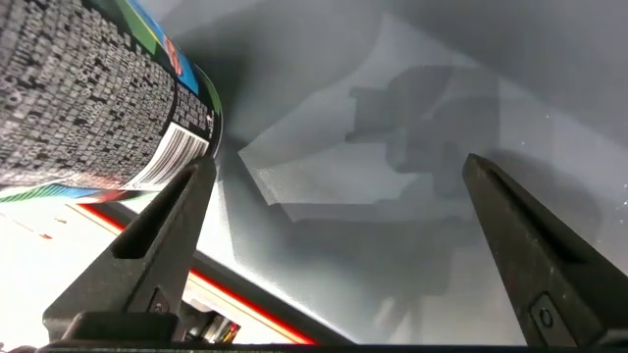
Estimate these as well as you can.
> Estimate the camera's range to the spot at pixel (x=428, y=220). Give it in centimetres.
It's 14.0 centimetres away.
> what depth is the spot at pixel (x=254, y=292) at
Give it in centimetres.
Maybe 13.9 centimetres.
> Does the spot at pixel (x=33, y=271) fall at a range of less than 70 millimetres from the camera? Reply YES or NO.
NO
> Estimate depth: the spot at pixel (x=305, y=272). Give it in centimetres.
The depth is 13.6 centimetres.
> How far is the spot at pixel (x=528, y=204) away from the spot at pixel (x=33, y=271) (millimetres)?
Looks like 211 millimetres.
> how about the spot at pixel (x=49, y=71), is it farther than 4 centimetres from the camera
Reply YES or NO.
YES
